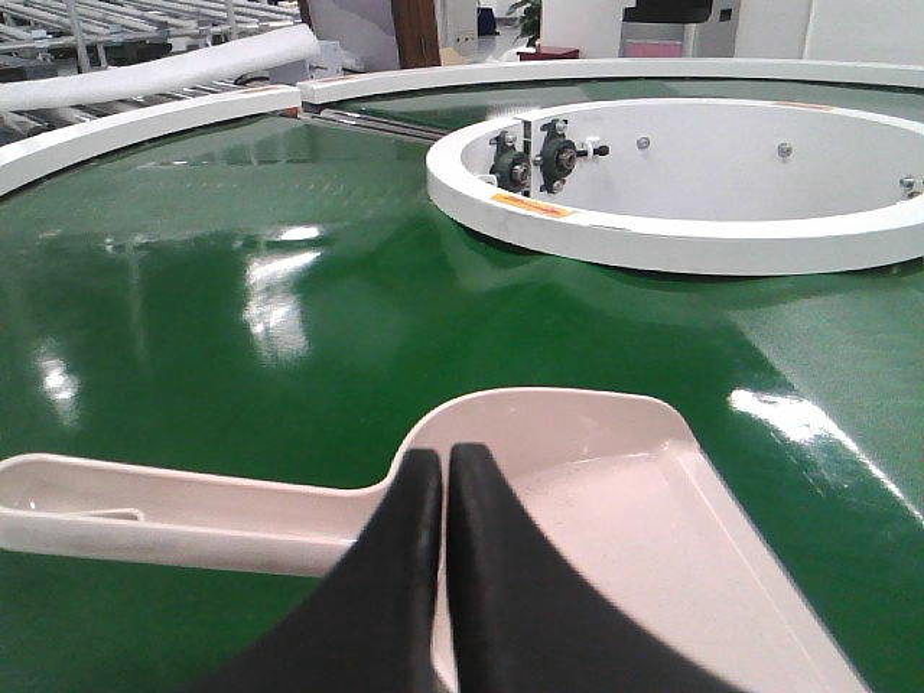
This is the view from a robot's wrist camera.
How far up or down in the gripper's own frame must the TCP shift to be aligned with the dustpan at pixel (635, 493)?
13.0 centimetres down

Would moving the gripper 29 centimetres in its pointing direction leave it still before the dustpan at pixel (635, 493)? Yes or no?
no

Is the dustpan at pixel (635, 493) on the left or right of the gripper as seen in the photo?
right

